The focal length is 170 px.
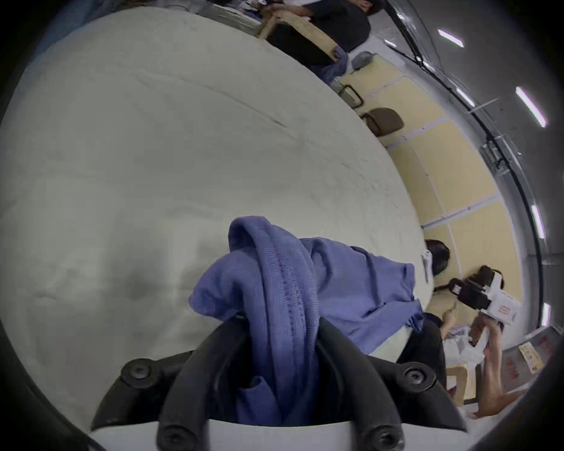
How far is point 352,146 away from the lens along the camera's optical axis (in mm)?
468

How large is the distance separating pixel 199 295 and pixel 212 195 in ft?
0.276

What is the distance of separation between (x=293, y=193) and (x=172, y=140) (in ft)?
0.480

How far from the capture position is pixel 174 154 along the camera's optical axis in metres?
0.127

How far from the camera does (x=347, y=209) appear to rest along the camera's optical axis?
0.289 metres

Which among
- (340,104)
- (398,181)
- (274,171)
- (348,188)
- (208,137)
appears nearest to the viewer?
(208,137)

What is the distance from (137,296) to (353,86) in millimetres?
3291

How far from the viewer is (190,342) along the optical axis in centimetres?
9.0

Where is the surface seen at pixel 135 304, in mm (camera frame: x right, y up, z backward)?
(-93, -50, -77)

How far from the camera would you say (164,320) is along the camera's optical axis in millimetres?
86

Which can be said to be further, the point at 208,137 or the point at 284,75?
the point at 284,75

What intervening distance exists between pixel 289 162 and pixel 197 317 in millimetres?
208

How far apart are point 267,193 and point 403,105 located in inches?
97.87

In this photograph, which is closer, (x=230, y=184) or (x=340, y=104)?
(x=230, y=184)

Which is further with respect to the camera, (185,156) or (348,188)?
(348,188)

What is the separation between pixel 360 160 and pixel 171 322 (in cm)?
55.8

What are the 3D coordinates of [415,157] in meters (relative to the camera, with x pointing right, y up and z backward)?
(1.401, 0.723, -1.395)

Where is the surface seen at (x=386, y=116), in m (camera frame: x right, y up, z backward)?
(1.036, 1.094, -1.306)

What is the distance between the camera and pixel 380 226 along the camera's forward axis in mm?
380

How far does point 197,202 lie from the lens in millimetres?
130

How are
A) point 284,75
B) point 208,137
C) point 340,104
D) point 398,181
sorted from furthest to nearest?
point 398,181, point 340,104, point 284,75, point 208,137

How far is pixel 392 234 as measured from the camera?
0.441 meters

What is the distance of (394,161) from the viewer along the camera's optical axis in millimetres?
1581
